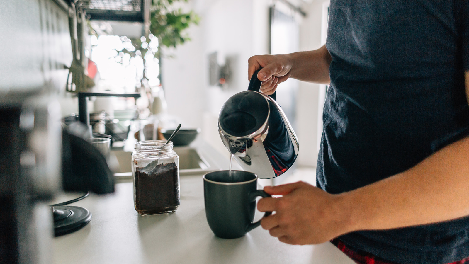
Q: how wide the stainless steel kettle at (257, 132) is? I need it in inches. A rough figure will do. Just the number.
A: 4
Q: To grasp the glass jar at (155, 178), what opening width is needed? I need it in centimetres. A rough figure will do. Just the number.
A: 8
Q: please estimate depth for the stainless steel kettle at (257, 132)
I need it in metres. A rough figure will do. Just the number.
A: 0.51
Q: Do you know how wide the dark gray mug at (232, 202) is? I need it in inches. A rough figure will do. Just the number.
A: 4
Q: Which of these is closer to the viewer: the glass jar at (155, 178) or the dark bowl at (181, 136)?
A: glass jar
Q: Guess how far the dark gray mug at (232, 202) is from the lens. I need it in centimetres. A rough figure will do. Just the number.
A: 48
